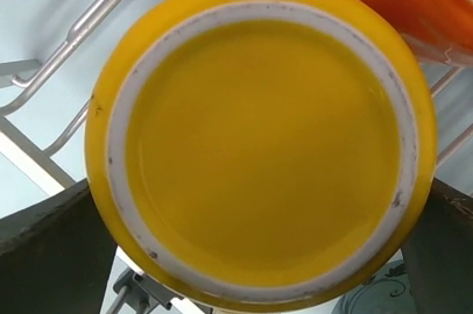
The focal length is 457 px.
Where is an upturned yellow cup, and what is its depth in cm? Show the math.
Location: (259, 151)
Edges: (85, 143), (436, 143)
Size in pixels = 436 - 85 = 351 px
True size ≈ 7.9 cm
Distance = focal length · true size / size in pixels = 457 · 7.9 / 351 = 10.3 cm
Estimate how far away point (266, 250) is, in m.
0.11
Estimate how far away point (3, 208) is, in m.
0.24
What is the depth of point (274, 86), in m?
0.10
